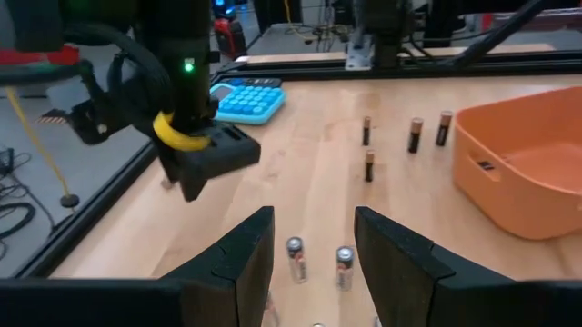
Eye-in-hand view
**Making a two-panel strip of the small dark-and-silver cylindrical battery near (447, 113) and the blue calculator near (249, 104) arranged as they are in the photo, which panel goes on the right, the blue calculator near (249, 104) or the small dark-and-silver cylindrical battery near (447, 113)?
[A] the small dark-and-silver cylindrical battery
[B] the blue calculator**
A

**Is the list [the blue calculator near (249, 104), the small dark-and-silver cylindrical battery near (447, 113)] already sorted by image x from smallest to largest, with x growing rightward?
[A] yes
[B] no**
A

